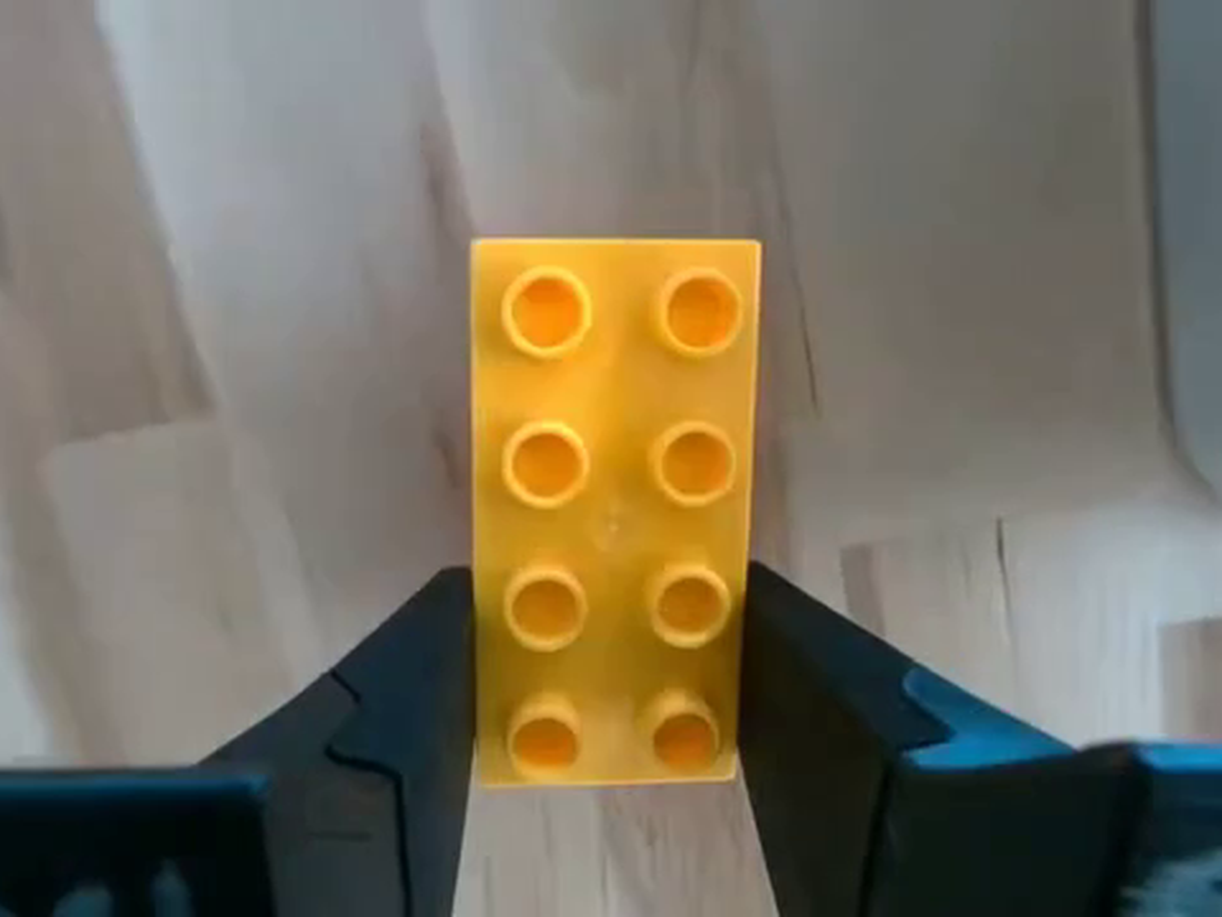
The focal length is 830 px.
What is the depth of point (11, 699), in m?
0.135
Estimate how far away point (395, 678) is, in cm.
7.3
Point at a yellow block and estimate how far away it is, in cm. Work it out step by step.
Location: (609, 485)
Edge pixels: (616, 240), (616, 783)
Size in the image = 783 − 240 = 543 px
True size ≈ 6.0 cm
Distance from the camera = focal length × true size ÷ size in the image = 830 × 6.0 ÷ 543 = 9.2 cm
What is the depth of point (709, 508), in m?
0.089
